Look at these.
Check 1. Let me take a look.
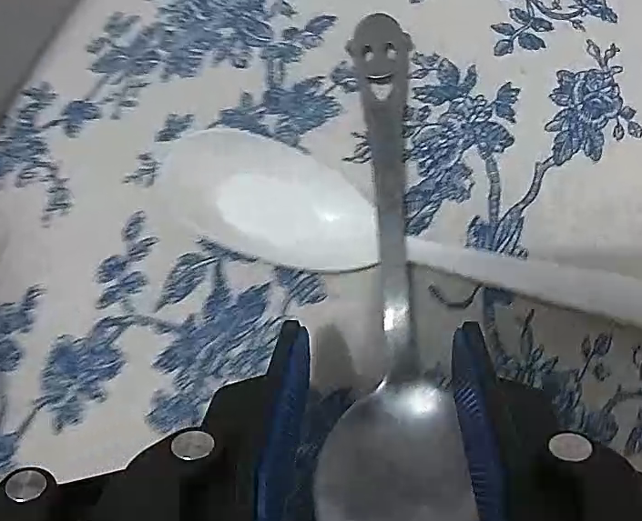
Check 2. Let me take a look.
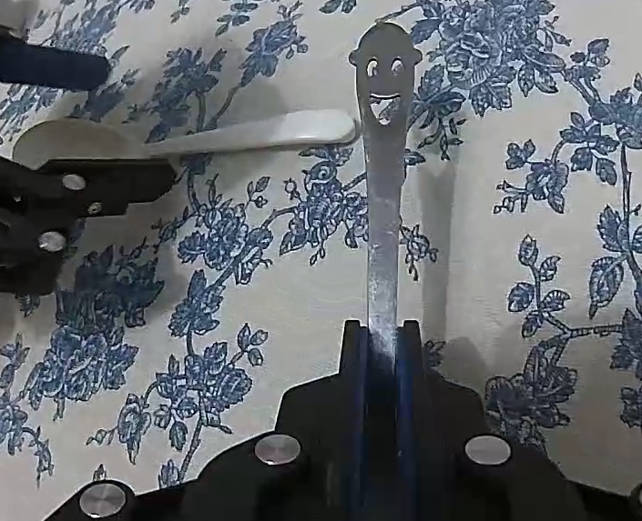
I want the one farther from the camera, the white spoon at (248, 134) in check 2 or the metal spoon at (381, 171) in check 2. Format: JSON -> {"value": "white spoon"}
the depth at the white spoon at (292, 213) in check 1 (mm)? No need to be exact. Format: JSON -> {"value_mm": 152}
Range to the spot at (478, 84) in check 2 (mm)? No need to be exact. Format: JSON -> {"value_mm": 191}
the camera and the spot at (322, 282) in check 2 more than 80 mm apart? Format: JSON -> {"value": true}
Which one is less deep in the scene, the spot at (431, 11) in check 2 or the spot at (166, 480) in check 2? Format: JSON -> {"value": "spot at (166, 480) in check 2"}
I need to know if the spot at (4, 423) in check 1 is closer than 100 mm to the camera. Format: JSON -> {"value": false}
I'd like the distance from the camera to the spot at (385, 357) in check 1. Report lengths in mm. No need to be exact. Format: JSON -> {"value_mm": 141}
